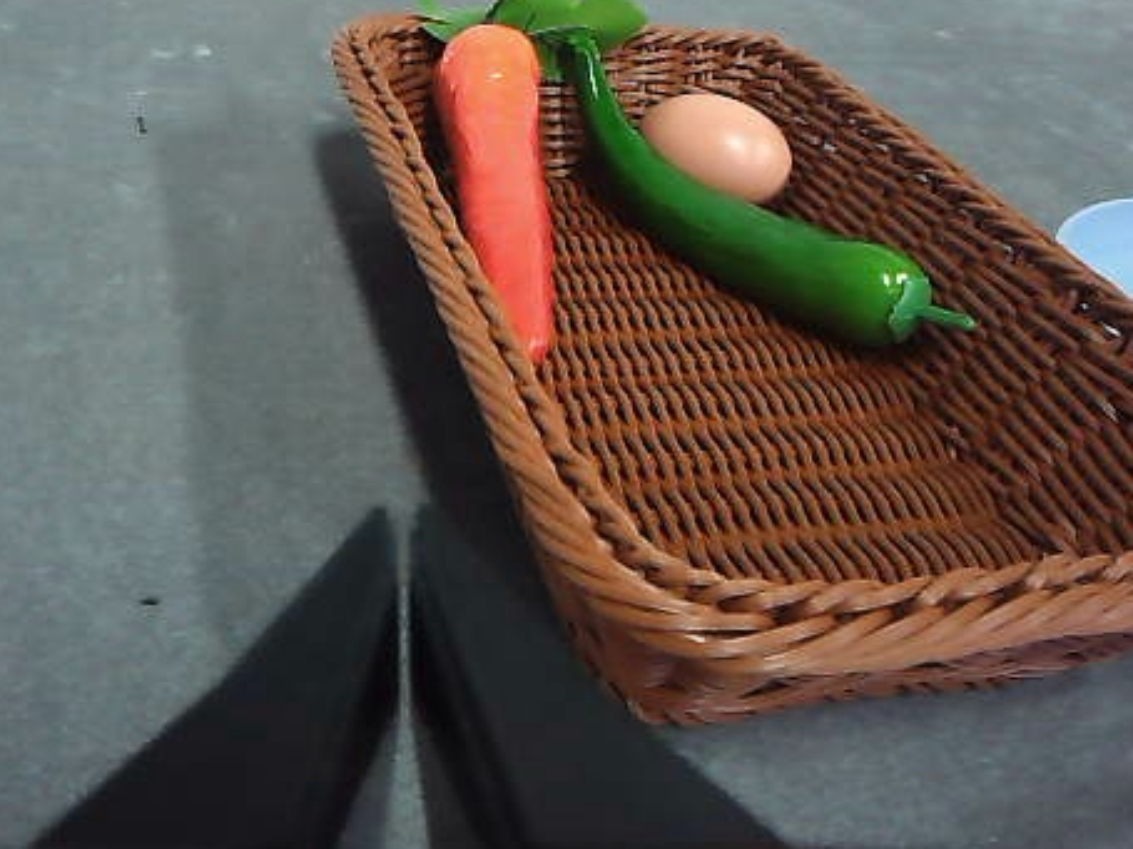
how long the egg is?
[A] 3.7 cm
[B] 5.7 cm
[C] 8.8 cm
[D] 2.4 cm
[B] 5.7 cm
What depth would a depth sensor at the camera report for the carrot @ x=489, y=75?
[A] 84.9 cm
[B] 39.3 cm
[B] 39.3 cm
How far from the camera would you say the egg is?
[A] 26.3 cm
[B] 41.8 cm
[B] 41.8 cm
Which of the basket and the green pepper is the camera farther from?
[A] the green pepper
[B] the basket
[A] the green pepper
